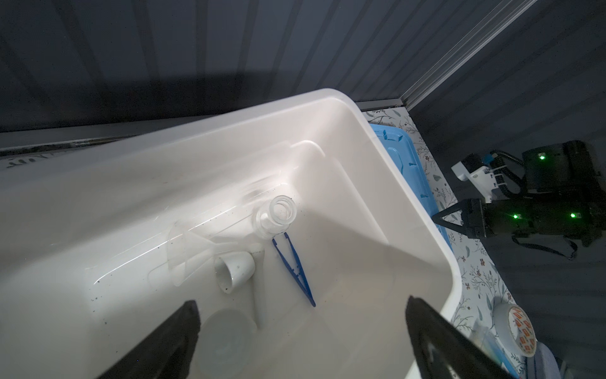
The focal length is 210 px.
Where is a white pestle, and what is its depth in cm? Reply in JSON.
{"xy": [257, 295], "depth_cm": 28.4}
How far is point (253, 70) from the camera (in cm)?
33.4
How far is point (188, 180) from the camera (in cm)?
19.1
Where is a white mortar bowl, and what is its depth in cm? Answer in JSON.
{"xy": [226, 335], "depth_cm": 25.6}
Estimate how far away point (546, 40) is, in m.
0.422
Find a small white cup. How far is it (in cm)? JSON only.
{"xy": [234, 270], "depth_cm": 24.7}
